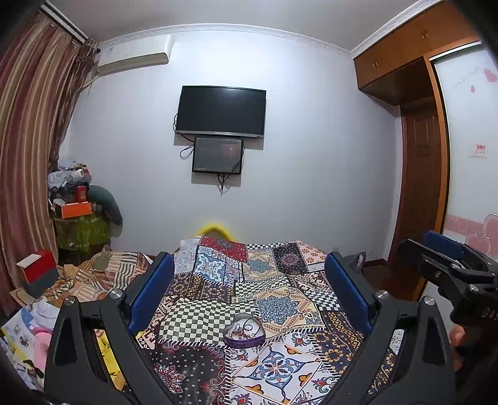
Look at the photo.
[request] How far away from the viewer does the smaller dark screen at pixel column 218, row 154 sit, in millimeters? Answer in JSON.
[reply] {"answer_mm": 1473}
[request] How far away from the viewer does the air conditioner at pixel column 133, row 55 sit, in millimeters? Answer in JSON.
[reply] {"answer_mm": 1159}
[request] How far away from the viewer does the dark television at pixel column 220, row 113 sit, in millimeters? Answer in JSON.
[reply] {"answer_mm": 1424}
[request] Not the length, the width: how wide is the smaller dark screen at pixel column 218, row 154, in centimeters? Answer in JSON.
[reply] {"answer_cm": 38.3}
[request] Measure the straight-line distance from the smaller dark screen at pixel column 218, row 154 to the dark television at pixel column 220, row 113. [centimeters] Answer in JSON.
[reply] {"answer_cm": 34.4}
